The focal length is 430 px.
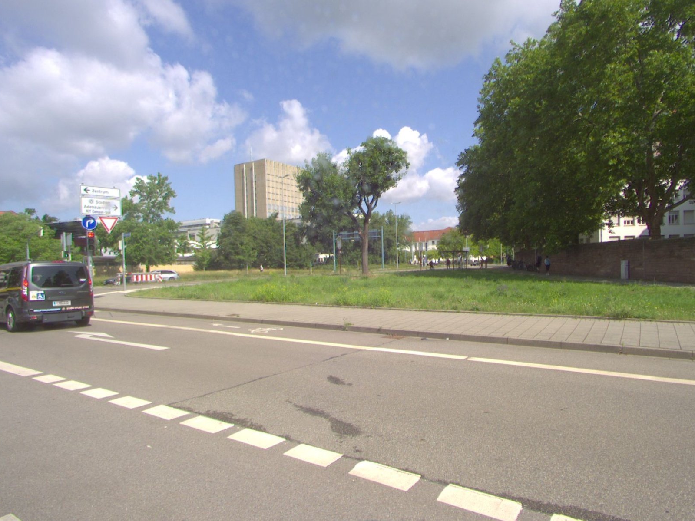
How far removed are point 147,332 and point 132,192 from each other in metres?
62.6

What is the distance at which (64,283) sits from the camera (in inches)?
469

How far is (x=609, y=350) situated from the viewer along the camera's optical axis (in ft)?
24.0

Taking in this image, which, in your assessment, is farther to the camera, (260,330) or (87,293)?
(87,293)

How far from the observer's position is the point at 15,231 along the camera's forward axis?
4901cm

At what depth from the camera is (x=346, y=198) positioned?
32.4m

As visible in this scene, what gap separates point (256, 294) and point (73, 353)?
9065 millimetres

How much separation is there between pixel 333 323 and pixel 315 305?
406cm

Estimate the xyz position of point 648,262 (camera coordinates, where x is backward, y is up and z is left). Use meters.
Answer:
(-23.42, -0.11, -17.20)

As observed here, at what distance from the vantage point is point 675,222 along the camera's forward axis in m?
62.0

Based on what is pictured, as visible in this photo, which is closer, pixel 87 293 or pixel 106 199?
pixel 87 293

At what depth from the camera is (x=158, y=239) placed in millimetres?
55417

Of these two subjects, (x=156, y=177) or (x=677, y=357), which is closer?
(x=677, y=357)

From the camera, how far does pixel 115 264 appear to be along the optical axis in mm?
70889

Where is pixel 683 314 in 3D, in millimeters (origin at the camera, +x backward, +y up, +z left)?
(-9657, -1223, -7971)

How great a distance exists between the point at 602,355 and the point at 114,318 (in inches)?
549

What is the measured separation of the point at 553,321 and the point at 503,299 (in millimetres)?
4363

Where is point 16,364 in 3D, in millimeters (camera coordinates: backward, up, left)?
(-7348, -1658, 5464)

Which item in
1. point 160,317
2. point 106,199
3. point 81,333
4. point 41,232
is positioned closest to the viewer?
point 81,333

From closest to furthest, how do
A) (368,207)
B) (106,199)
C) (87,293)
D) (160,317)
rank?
(87,293), (160,317), (106,199), (368,207)

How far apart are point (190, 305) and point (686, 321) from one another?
15.6m

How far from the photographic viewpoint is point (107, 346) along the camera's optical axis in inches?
348

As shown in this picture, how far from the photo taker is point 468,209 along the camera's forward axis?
53.2 metres
